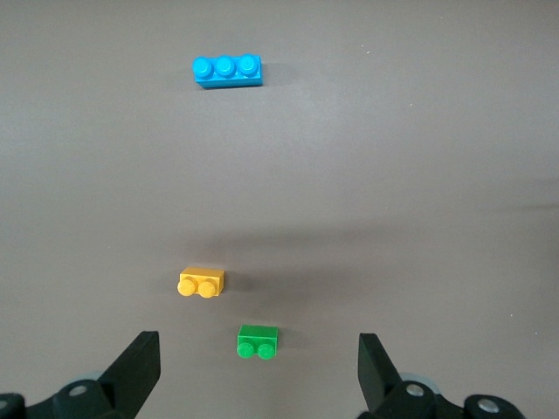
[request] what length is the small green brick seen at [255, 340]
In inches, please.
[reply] About 2.4 inches, I think.
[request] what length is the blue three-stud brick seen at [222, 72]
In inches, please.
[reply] About 3.6 inches, I think.
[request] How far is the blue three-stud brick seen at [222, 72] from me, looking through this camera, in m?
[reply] Roughly 0.460 metres.
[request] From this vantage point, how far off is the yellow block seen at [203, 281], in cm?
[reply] The camera is 51.7 centimetres from the yellow block seen at [203, 281].
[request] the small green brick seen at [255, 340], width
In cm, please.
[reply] My estimate is 4.3 centimetres.
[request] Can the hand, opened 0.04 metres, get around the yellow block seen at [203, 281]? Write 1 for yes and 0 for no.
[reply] 0
